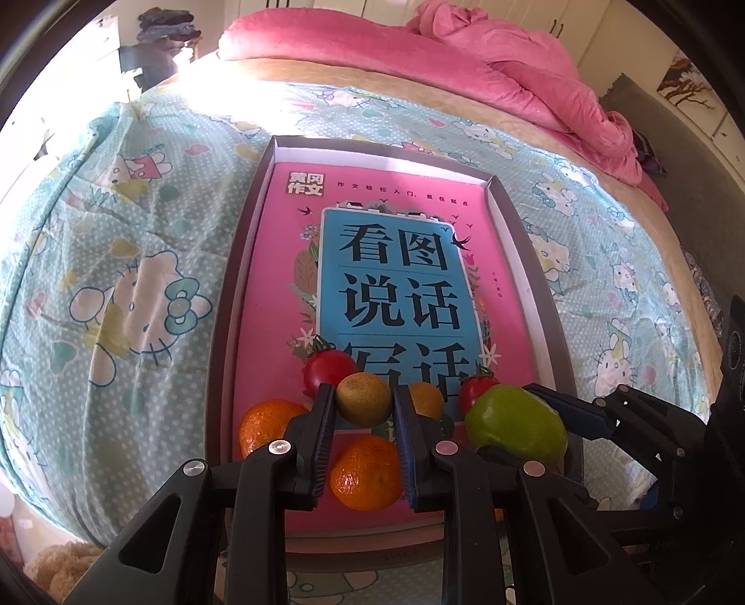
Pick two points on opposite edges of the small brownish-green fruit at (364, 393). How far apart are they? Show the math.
Actual size: about 2.4 cm
Opposite edges: (364, 372), (364, 427)
Size in the image = 427 - 372 = 55 px
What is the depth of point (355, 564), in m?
0.099
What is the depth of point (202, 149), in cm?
22.5
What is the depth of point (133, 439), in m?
0.116
